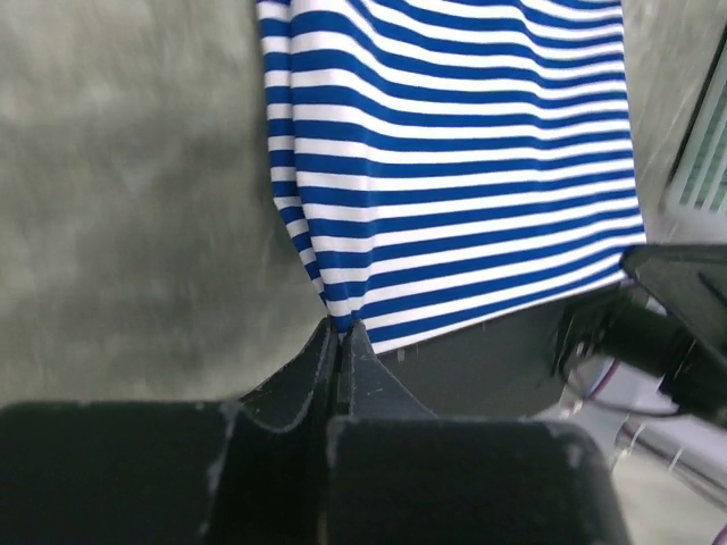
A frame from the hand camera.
In camera coordinates, the surface at (x=289, y=38) has a depth of fifteen centimetres.
Between the surface at (x=185, y=310) and the surface at (x=503, y=192), the one lying at greater depth is the surface at (x=503, y=192).
From the lens, the surface at (x=648, y=32) is about thirty-one centimetres away.
As the crow flies, the surface at (x=289, y=38) to the surface at (x=170, y=142) is five centimetres.
Measured from the camera, the surface at (x=135, y=278) is fifteen centimetres away.
Along the camera's viewing axis, the surface at (x=116, y=310) is fifteen centimetres out.
The range from the camera to the surface at (x=170, y=142) is fourteen centimetres.
